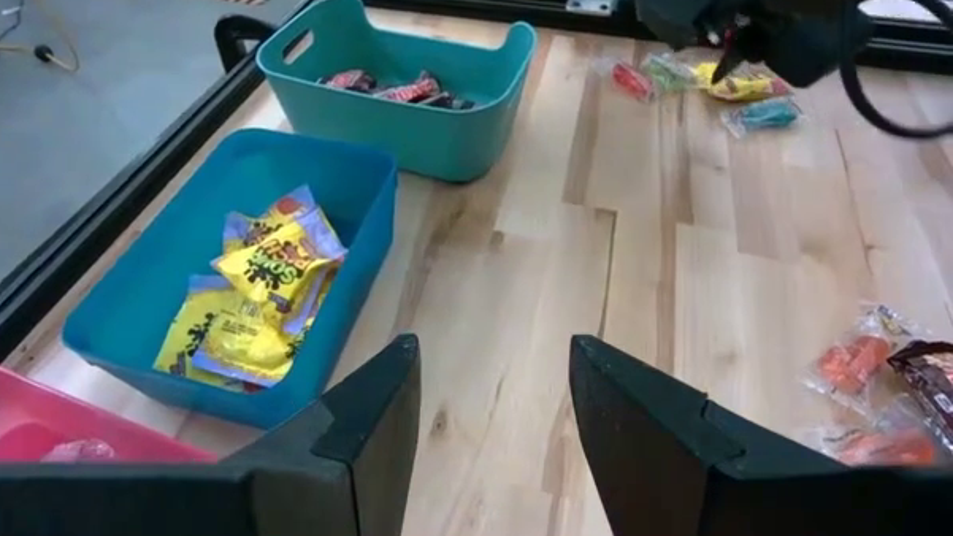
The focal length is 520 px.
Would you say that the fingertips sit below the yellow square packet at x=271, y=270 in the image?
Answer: yes
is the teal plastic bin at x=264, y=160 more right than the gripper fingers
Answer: no
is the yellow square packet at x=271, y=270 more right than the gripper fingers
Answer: no
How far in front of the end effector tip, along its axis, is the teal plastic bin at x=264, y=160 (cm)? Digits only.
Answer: 27.7
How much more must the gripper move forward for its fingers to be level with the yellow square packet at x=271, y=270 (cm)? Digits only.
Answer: 18.0
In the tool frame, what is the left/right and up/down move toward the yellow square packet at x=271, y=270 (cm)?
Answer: 11.3 to the left, 4.8 down
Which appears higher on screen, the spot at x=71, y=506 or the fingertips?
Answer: the fingertips
